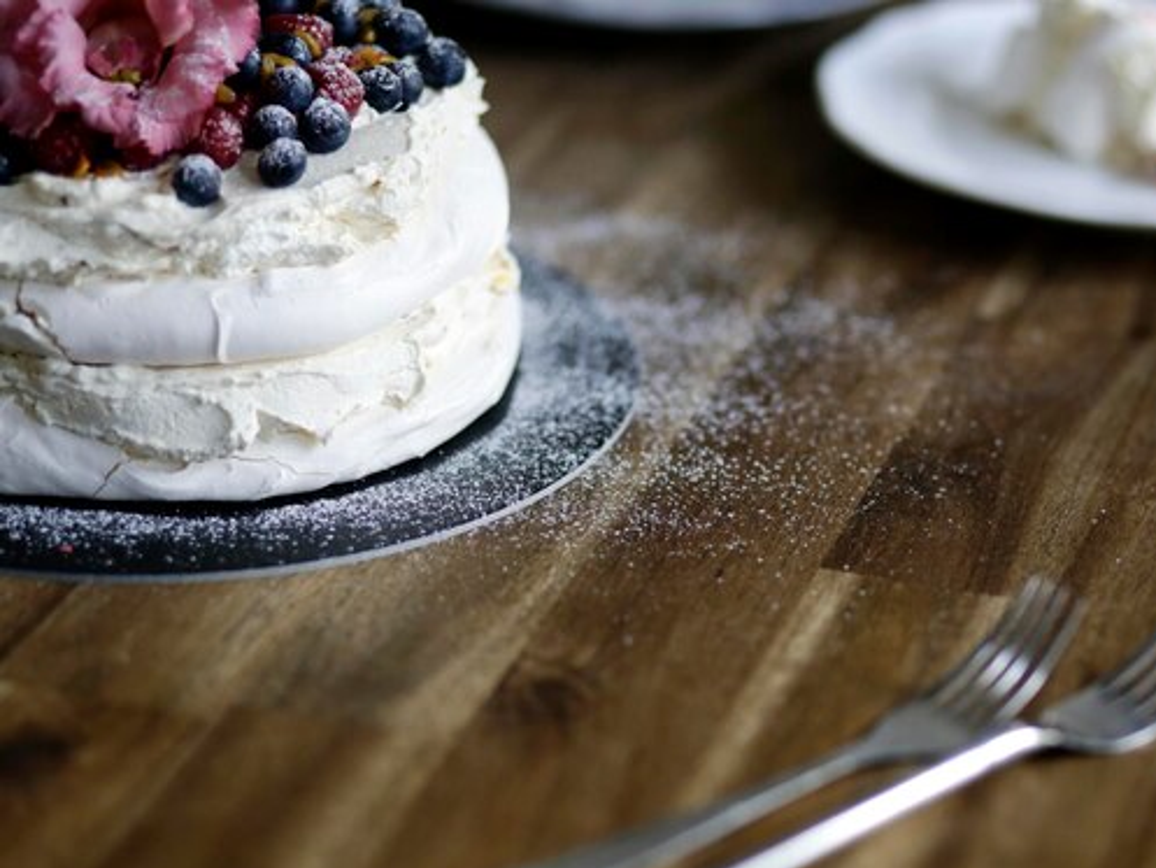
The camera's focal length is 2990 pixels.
Question: What's the z-distance of the fork handle at column 647, row 845 from the camera, in mm? Number only.
Answer: 594

Question: What's the z-distance of the fork at column 882, row 745 from the camera, in mm? Number only.
Answer: 628

Question: What's the z-distance of the spot at pixel column 52, row 799 from the camera, in mm? Number only.
Answer: 621

Question: What's the z-distance of the fork tine at column 1005, row 659 from the camera, in mm? Number only.
Answer: 662

Question: What's the z-distance of the spot at pixel column 464, row 382 from the camera, in mm? Number only.
Answer: 752

Question: What's the z-distance of the spot at pixel column 38, row 226 from the camera, in mm? Number only.
Answer: 682

Question: How far off is the spot at pixel column 287, row 3 from whoever took this picture, in mm? Number only.
Answer: 732

Question: Report the point-to-point distance between the fork tine at column 1005, row 659 and the fork at column 882, row 745. Answer in mm. Number only.
Answer: 47

